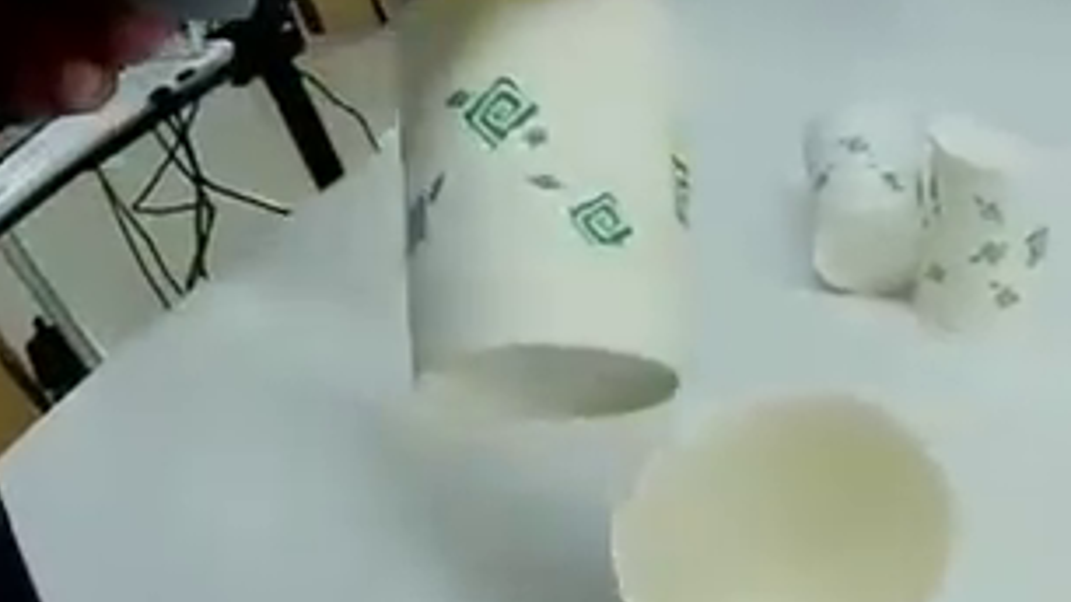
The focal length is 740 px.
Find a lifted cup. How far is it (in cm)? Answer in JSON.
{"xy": [547, 236], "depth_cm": 12.4}
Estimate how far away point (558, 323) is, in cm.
12.3
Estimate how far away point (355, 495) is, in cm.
32.9
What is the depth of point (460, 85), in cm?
13.1
